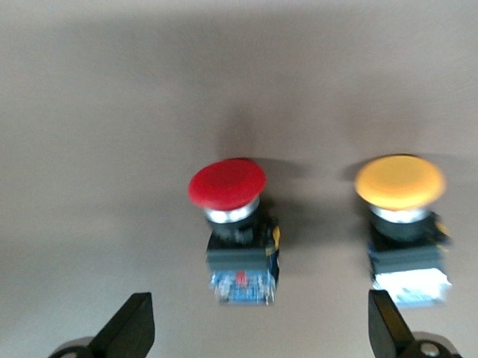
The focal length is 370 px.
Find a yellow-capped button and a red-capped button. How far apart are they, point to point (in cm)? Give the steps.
Yellow-capped button: at (394, 181), depth ≈ 15.9 cm
Red-capped button: at (227, 185), depth ≈ 16.9 cm
Difference in the image plane ≈ 7.4 cm
Depth difference = 16.9 - 15.9 = 1.0 cm
Straight-line distance = sqrt(difference in the image plane^2 + depth difference^2) = sqrt(7.4^2 + 1.0^2) = 7.5 cm
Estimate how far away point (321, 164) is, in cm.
18.6
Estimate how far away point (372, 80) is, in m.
0.164
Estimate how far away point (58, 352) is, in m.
0.103
